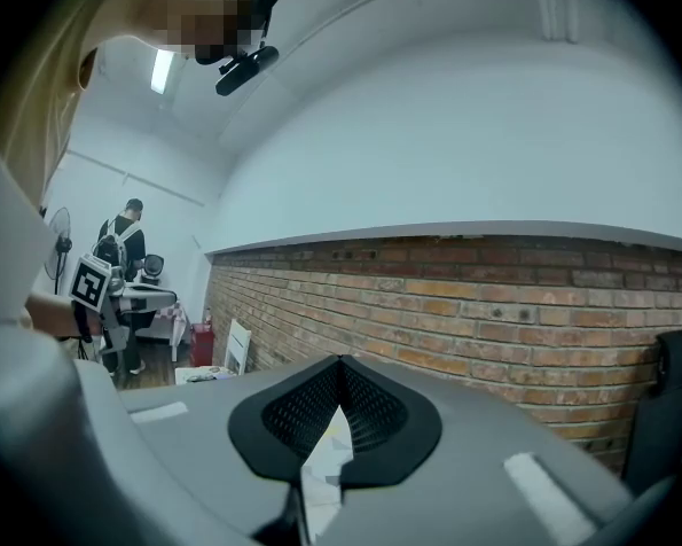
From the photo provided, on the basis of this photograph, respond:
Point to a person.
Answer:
(125,233)

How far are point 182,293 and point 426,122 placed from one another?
9.758 ft

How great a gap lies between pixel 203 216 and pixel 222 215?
0.64 metres

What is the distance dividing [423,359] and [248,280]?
1.34m

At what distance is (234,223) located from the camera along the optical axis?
1.48m

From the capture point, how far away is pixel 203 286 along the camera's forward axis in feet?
6.90

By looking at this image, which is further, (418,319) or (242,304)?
(242,304)

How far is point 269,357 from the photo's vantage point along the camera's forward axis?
953 millimetres

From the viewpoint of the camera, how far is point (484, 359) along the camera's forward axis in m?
0.39

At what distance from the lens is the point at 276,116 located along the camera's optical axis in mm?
1658

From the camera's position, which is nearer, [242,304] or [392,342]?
[392,342]

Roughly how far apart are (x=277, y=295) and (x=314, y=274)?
0.32 m

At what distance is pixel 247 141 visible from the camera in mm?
2141

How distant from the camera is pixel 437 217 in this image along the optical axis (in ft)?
1.44

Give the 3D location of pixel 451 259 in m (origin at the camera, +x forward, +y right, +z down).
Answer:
(0.519, 0.367, -0.044)

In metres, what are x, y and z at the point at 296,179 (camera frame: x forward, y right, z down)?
(0.942, -0.268, -0.558)

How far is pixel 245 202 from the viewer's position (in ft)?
4.62

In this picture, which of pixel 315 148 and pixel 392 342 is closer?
pixel 392 342
